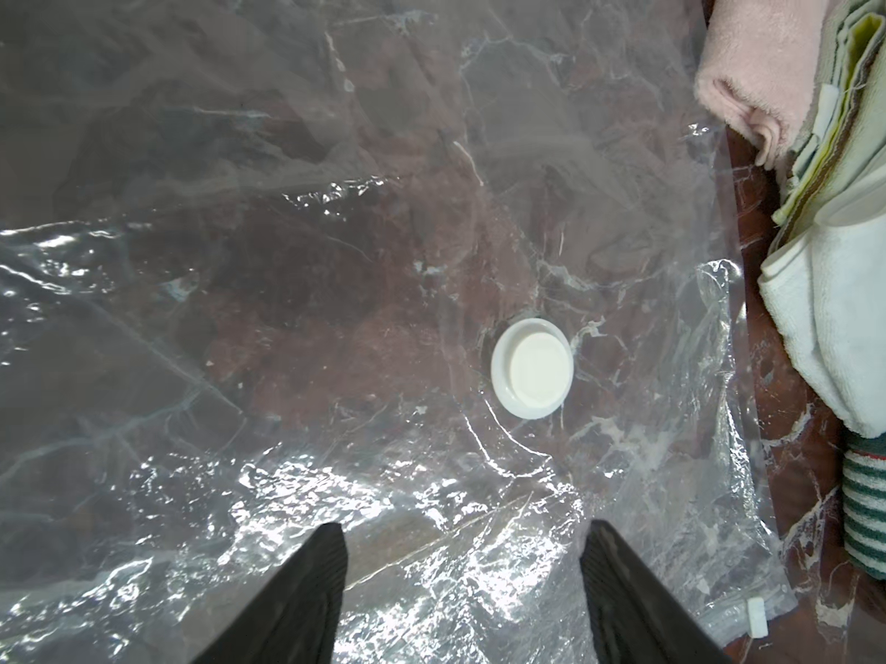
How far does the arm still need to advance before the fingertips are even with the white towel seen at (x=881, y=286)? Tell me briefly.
Estimated 204mm.
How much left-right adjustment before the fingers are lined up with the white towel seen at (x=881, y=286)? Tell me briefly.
Estimate: 320mm to the right.
